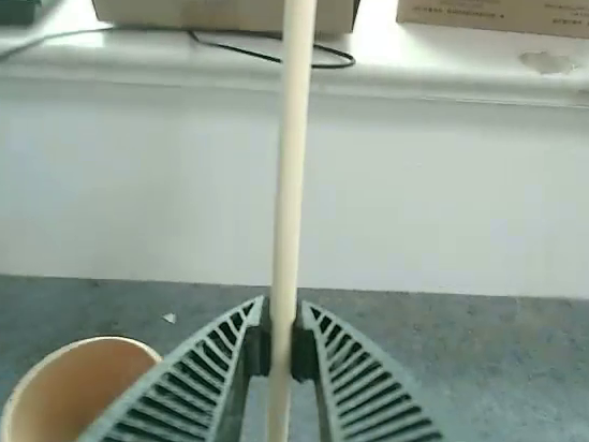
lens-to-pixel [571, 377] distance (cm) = 44
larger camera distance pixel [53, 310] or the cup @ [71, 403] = pixel [53, 310]
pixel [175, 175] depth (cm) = 44
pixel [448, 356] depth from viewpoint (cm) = 46
